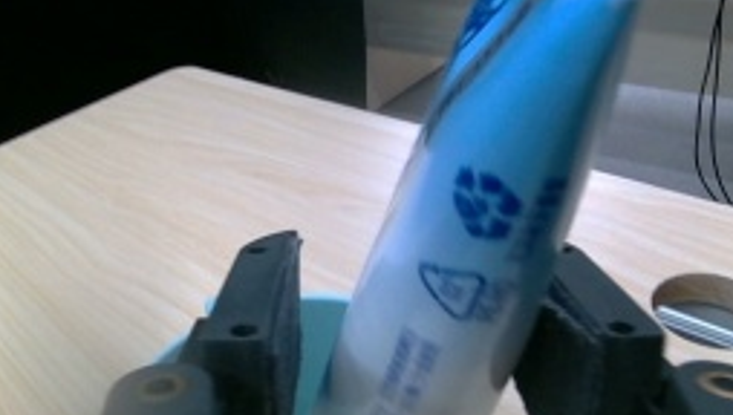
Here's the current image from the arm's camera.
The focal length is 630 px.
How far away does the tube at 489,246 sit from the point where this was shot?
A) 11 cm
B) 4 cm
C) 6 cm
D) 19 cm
C

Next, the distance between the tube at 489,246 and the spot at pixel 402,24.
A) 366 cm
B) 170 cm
B

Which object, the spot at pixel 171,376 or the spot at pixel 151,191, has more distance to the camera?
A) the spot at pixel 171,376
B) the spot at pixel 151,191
B

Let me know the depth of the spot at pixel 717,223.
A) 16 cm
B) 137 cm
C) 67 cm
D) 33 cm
D

